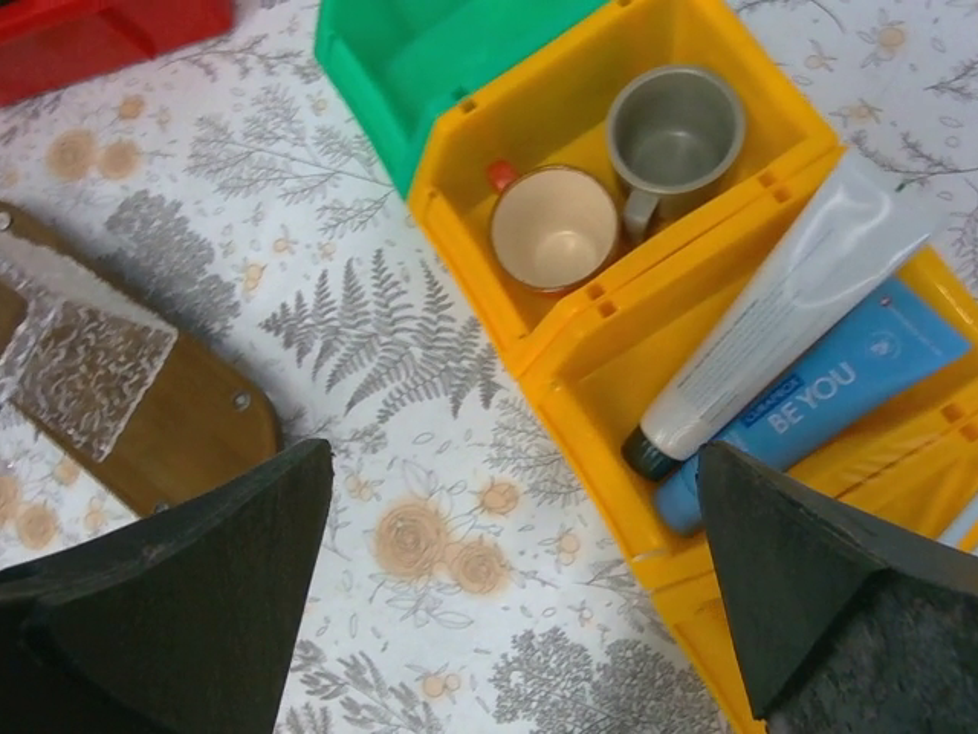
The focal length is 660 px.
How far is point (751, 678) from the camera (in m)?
0.12
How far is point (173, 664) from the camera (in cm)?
8.3
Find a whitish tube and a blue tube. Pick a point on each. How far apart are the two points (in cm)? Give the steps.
Whitish tube: at (854, 236), depth ≈ 27.0 cm
Blue tube: at (890, 344), depth ≈ 27.6 cm
Offset in the image plane ≈ 4.8 cm
Depth offset = 27.6 − 27.0 = 0.6 cm
Distance = √(offset in the image plane² + depth offset²) = √(4.8² + 0.6²) = 4.8 cm
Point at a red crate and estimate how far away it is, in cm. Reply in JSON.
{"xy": [31, 46], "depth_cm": 42.0}
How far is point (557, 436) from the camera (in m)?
0.33
